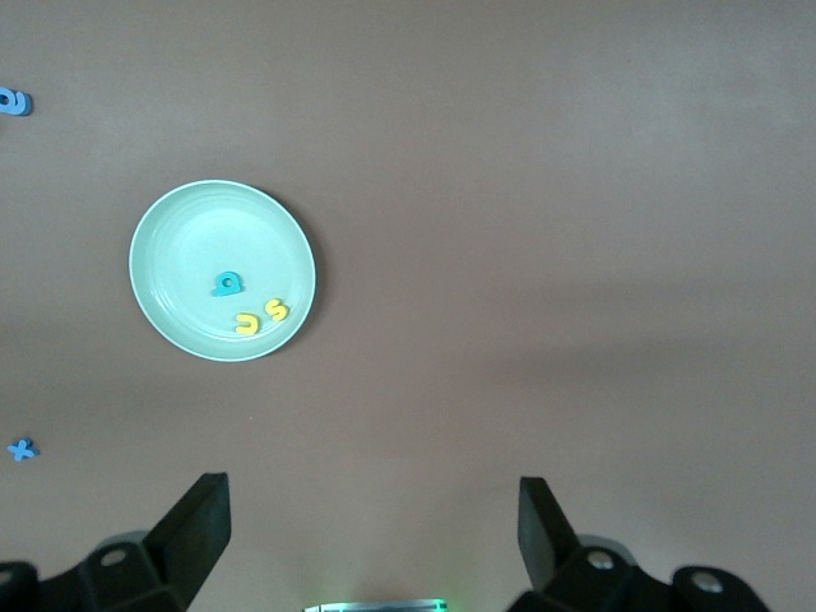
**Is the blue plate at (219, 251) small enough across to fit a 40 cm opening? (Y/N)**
Y

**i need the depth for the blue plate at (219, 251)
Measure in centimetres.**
54.4 cm

